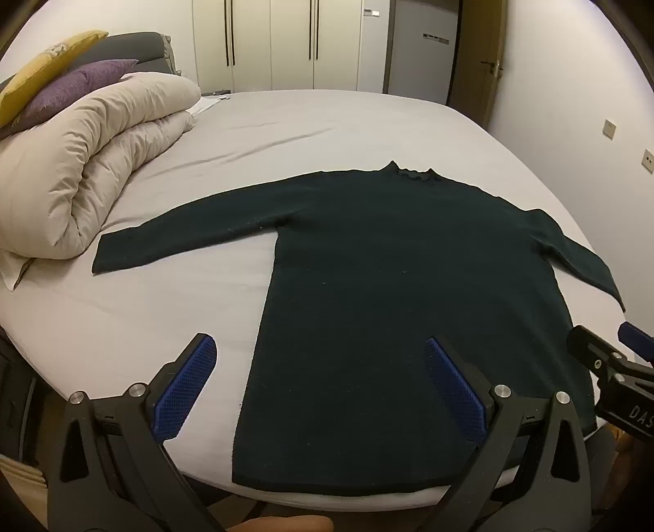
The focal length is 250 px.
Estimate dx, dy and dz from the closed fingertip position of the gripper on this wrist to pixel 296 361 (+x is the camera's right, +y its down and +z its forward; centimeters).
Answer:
(-2.2, 5.7, 9.7)

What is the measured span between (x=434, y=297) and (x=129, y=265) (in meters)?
0.436

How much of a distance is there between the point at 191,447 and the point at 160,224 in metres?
0.349

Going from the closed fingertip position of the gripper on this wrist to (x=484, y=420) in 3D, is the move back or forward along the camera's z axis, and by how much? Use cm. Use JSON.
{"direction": "back", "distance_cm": 7.7}

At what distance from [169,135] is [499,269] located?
93.1cm

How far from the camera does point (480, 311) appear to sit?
0.262m

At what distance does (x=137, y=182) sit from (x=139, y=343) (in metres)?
0.489

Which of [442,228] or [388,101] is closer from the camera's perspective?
[442,228]

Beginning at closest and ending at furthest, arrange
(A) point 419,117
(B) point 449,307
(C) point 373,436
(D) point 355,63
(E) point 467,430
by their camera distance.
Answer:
1. (E) point 467,430
2. (C) point 373,436
3. (B) point 449,307
4. (A) point 419,117
5. (D) point 355,63

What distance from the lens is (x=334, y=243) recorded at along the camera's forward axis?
0.337 metres

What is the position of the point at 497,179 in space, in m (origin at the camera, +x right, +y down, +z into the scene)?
(0.480, -0.230, 0.536)

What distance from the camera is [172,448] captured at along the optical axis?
16.1cm

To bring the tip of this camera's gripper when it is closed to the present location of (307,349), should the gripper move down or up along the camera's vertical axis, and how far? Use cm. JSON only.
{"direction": "down", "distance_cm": 4.8}

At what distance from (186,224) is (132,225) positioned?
15.0 centimetres

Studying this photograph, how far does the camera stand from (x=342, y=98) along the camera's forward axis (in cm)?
108.5

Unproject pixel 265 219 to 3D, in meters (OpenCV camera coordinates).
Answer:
(-0.081, -0.066, 0.366)

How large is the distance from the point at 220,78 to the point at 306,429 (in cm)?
274.4

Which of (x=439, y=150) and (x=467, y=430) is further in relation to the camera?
(x=439, y=150)

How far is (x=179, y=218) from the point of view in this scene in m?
0.375

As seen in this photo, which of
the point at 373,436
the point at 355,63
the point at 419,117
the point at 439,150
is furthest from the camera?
the point at 355,63

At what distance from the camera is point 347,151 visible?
57.4cm

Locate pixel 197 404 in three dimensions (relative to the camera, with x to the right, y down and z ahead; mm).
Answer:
(-118, 135, 196)

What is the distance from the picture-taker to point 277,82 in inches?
75.01

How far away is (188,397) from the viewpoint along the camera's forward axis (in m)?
0.076

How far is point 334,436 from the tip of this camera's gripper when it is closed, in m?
0.120

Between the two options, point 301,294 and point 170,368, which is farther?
point 301,294

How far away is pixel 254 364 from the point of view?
0.226m
